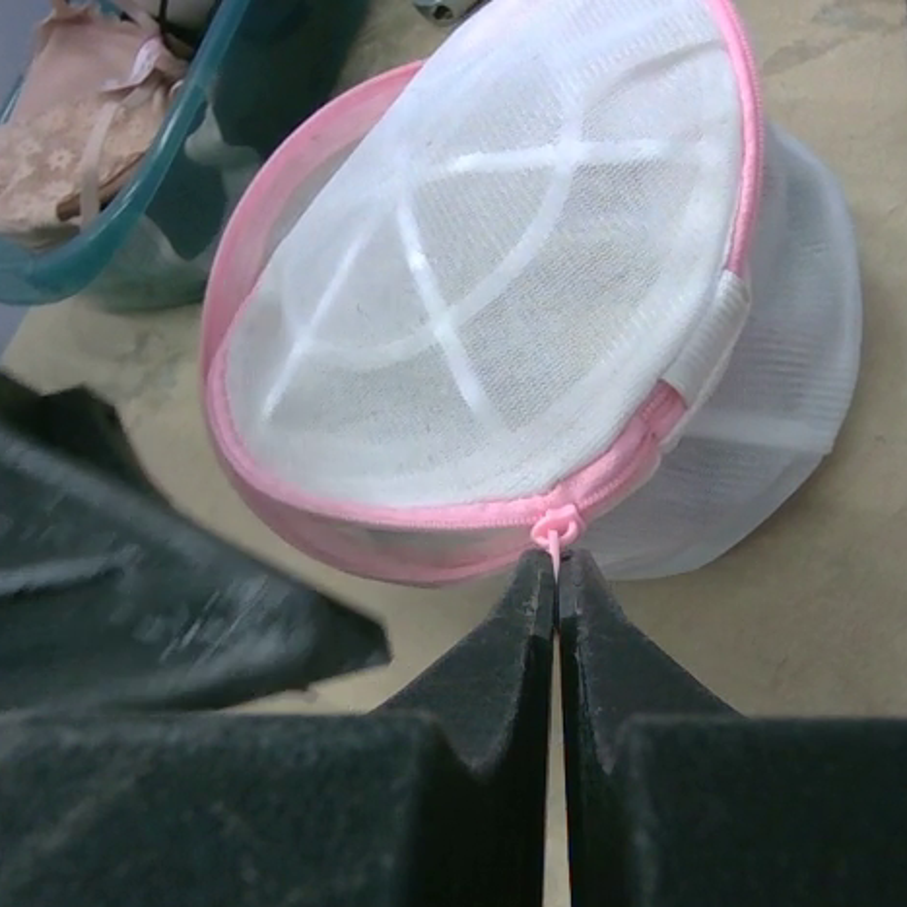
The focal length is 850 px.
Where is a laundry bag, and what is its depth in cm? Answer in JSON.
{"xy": [535, 319], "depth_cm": 17.1}
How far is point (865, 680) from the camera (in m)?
0.238
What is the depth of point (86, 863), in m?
0.031
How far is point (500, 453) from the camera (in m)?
0.167
